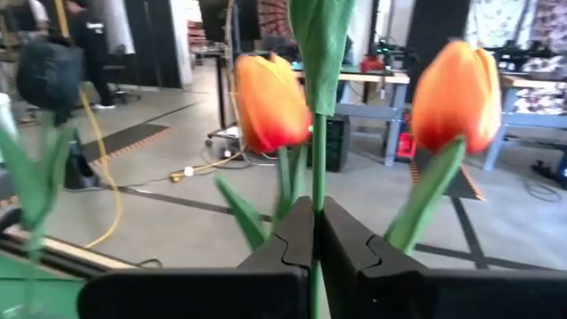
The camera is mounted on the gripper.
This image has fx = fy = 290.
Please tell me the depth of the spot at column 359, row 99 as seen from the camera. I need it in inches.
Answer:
122.8 inches.
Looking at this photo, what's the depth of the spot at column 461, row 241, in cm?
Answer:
183.0 centimeters.
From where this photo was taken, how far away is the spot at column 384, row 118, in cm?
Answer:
280.3 centimeters.
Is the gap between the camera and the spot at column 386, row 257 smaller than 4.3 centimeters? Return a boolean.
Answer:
False
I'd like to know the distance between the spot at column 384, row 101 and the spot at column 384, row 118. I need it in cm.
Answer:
29.2 centimeters.
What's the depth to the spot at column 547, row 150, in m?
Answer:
3.178 meters.
